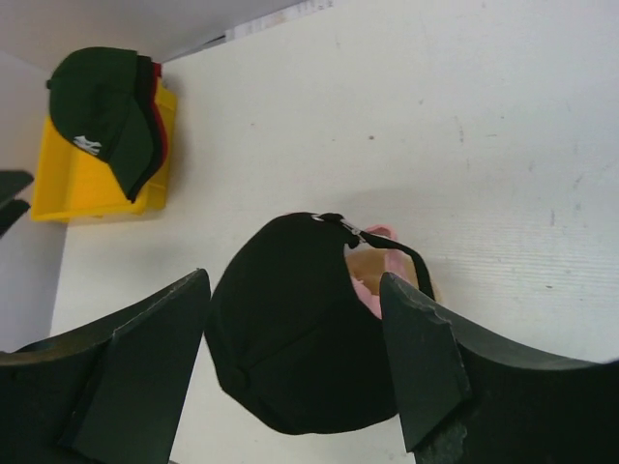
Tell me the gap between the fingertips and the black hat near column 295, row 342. Looks like 10 cm.
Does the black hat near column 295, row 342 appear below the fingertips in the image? Yes.
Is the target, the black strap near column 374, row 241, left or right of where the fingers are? Right, no doubt.
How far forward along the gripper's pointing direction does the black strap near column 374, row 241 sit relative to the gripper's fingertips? That'd be 10 cm.
